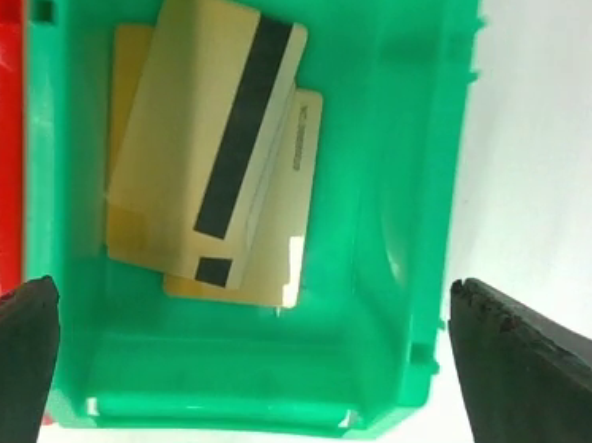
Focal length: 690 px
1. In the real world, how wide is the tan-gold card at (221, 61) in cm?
5.5 centimetres
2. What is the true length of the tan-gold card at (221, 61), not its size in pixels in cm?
10.4 centimetres
